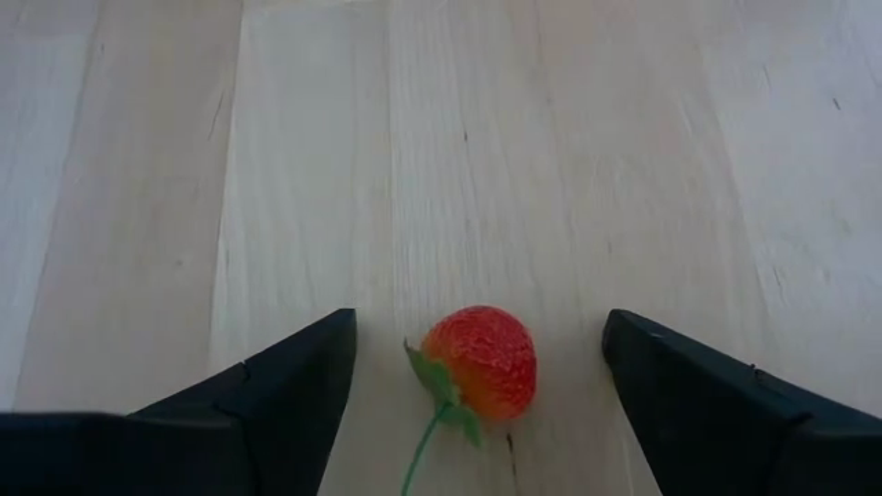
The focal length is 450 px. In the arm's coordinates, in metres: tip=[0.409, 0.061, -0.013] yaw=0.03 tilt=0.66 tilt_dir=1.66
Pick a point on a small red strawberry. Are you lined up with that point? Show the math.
Small red strawberry: at (478, 361)
Spot straight below the gripper: (486, 330)
Gap right in the picture ~ -0.002 m
Gap up in the picture ~ -0.009 m
Picture right, in the arm's axes = (cos(yaw), sin(yaw)) = (cos(0.03), sin(0.03)) = (1.000, 0.030)
Picture up, in the arm's axes = (-sin(yaw), cos(yaw)) = (-0.030, 1.000)
Move = gap right * picture right + gap up * picture up = -0.002 * (1.000, 0.030) + (-0.009) * (-0.030, 1.000) = (-0.002, -0.009) m
New position = tip + move = (0.409, 0.061) + (-0.002, -0.009) = (0.407, 0.052) m
Length of the move = sqrt((-0.002)**2 + (-0.009)**2) = 0.009 m
Lined up (within 0.02 m)? 0.009 < 0.02, so yes
